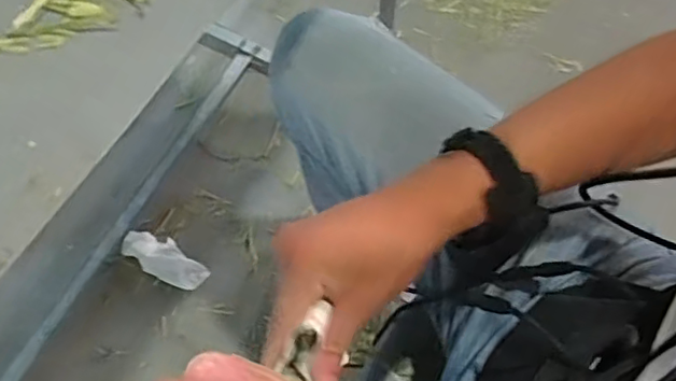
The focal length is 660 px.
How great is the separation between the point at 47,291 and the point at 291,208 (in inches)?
17.43

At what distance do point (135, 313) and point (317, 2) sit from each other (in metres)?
0.752

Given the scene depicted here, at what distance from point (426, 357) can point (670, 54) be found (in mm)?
364

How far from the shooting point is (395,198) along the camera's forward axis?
15.63 inches

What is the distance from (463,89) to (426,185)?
0.224 m

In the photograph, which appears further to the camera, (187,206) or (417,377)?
(187,206)

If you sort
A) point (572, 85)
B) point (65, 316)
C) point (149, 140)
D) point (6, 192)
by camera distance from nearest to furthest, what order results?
1. point (6, 192)
2. point (572, 85)
3. point (65, 316)
4. point (149, 140)

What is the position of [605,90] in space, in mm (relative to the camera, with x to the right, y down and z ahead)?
(169, -63, 417)

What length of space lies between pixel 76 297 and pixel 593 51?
1.150 metres

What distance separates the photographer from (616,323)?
1.421 ft

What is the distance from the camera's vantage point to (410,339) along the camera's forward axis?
25.62 inches

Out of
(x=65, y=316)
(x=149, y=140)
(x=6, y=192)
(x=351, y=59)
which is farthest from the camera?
(x=149, y=140)

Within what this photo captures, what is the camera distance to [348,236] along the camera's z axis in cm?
36.7

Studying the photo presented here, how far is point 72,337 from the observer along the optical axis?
1.112 m

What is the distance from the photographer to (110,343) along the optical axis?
43.38 inches

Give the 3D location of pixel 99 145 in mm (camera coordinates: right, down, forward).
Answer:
(-109, -21, 302)

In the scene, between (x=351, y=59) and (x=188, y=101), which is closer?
(x=351, y=59)

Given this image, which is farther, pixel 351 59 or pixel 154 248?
pixel 154 248

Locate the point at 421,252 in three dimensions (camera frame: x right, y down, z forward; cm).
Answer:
(4.8, 3.6, 38.2)

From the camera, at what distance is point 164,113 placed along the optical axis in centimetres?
126.7

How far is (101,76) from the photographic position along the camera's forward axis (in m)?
0.315

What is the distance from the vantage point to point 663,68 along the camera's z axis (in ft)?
1.371

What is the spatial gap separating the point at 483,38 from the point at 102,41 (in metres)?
1.097
